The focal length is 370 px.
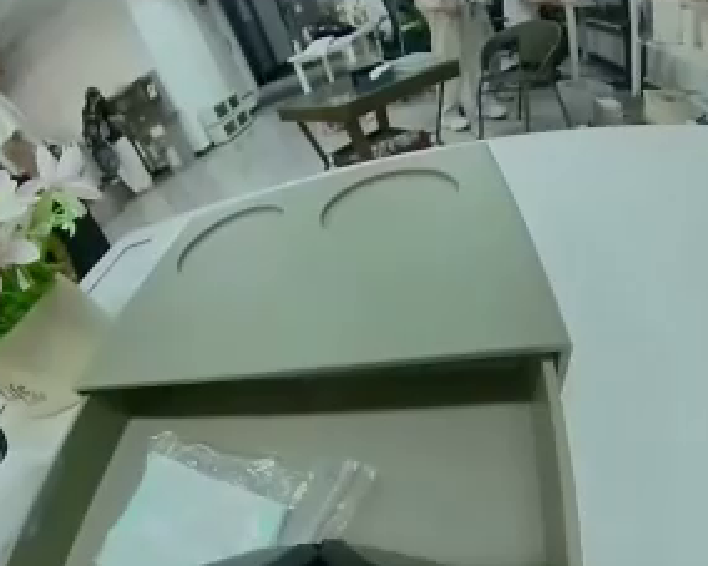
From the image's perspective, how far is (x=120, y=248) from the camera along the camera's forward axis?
1.629 ft

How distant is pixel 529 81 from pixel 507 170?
7.680ft

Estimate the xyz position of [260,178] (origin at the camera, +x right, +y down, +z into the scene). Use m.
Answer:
(-0.798, -0.930, 3.275)

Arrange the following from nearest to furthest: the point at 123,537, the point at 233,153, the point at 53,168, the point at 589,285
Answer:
the point at 123,537 < the point at 589,285 < the point at 53,168 < the point at 233,153

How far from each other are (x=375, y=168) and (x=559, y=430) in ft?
0.694

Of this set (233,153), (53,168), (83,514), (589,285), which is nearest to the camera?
(83,514)

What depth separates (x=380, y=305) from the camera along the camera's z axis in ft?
0.506

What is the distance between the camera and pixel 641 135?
13.28 inches

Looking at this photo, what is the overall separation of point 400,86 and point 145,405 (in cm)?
150.8

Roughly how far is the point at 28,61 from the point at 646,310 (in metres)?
6.161

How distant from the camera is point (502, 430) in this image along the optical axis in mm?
140

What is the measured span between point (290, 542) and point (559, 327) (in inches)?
4.91

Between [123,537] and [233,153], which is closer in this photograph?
[123,537]

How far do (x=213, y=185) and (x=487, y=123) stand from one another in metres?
2.491

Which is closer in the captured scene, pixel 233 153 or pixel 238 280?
pixel 238 280

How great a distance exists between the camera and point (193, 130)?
4674mm

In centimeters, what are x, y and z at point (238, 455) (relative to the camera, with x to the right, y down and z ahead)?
(-5.4, 8.0, 16.0)

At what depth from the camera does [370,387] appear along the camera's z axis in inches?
6.80

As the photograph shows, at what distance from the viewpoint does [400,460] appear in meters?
0.142

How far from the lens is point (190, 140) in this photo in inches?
186.58

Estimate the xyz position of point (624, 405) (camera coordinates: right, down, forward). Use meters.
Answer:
(0.120, 0.048, 0.143)

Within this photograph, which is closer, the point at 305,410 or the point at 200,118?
the point at 305,410

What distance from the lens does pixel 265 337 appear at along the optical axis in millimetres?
159
